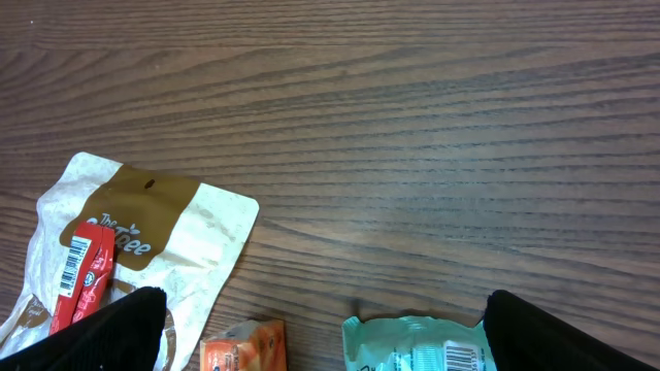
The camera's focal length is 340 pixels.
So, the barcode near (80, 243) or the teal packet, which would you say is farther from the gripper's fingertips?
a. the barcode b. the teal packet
a.
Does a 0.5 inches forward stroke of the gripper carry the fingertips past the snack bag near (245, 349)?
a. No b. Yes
a.
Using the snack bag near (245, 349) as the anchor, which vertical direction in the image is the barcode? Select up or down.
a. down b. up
b.
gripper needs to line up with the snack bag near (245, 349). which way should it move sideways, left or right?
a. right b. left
b.
